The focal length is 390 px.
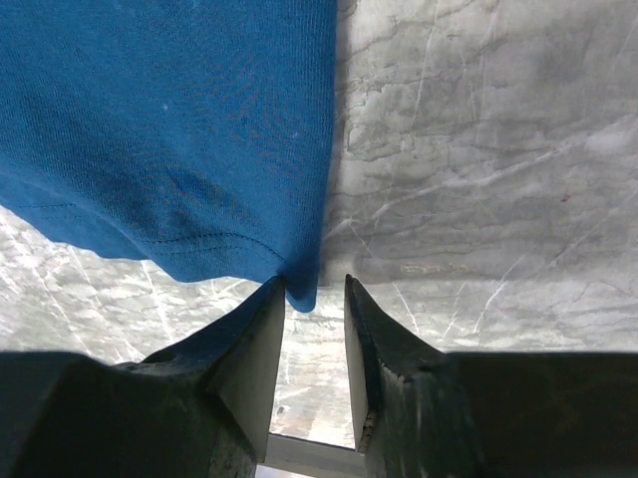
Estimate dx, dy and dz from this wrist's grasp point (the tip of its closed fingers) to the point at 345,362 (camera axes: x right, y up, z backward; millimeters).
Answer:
(15, -49, -61)

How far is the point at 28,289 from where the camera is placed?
0.241 meters

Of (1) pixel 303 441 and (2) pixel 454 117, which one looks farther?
(1) pixel 303 441

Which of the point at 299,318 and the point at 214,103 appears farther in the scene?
the point at 299,318

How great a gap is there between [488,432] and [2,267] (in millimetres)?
283

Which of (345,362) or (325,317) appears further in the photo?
(345,362)

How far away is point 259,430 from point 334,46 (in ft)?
0.324

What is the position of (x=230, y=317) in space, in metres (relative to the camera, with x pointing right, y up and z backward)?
(-0.025, -0.021, -0.103)

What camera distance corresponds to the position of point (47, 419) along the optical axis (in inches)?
1.27

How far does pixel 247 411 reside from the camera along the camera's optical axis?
3.53 inches

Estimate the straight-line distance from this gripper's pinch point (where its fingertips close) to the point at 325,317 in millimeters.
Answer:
36

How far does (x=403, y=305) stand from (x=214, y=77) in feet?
0.354

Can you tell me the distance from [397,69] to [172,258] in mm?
112

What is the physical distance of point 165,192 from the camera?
5.33 inches

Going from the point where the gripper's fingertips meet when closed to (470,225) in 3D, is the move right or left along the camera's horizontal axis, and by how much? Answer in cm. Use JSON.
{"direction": "right", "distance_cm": 4.9}

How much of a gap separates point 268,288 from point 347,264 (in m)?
0.032

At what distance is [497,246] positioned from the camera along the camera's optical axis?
4.85 inches

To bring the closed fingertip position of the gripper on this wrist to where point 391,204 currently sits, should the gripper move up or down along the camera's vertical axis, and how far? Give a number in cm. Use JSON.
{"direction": "up", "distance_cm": 2.8}

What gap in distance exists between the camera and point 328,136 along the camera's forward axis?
10.6cm

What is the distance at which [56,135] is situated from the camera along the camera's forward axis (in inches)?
4.77

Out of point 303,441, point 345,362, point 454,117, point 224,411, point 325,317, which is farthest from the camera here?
point 303,441

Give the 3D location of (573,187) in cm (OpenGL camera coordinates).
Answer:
(6.5, 1.3, -10.2)

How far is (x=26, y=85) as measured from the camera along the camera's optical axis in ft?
0.365

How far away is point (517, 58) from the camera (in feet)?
0.271

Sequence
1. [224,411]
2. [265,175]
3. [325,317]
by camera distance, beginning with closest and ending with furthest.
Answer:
[224,411] < [265,175] < [325,317]

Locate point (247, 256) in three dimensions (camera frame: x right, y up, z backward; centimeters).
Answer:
(-3.1, -0.8, -15.3)

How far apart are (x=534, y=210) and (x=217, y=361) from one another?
92mm
